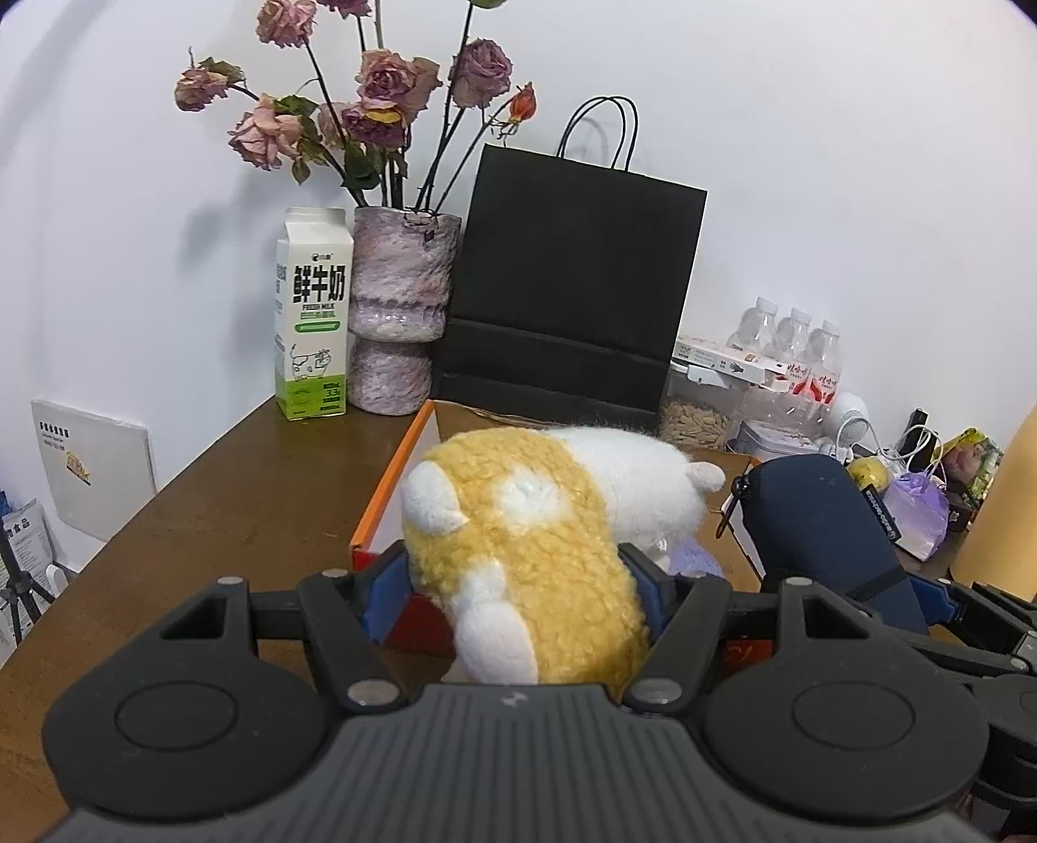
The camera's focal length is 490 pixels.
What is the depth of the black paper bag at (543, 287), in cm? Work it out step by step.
Physical size: about 25.2 cm
Edge pixels: (454, 269), (680, 317)
Apparent size = sqrt((680 - 454)^2 + (317 - 269)^2) = 231 px
Distance = focal length * physical size / apparent size = 490 * 25.2 / 231 = 53.5 cm
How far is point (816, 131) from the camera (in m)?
0.495
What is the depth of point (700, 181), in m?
0.544
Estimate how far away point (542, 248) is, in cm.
48.9
